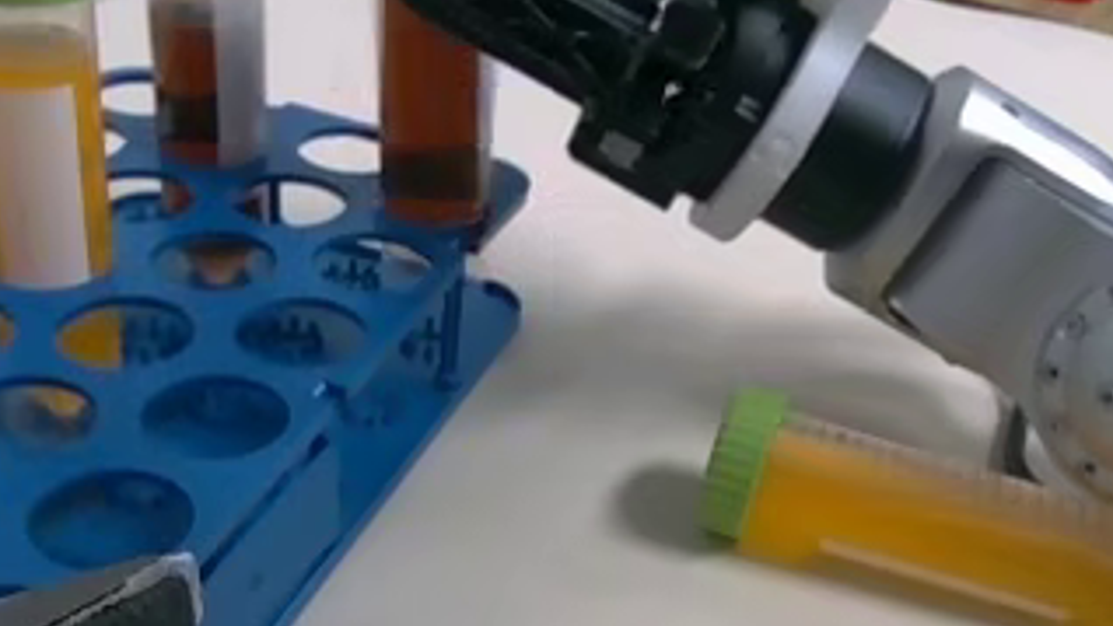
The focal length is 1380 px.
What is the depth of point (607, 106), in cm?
29.5
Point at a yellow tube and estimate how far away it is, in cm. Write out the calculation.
Location: (813, 494)
Endpoints: (920, 586), (960, 467)
Span in pixels = sqrt((960 - 920)^2 + (586 - 467)^2) = 126 px
Physical span ≈ 2.8 cm
Distance = focal length * physical span / span in pixels = 1380 * 2.8 / 126 = 30.7 cm
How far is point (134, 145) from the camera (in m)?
0.350
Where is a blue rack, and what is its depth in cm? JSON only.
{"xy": [299, 337], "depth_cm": 29.9}
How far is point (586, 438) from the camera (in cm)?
34.1
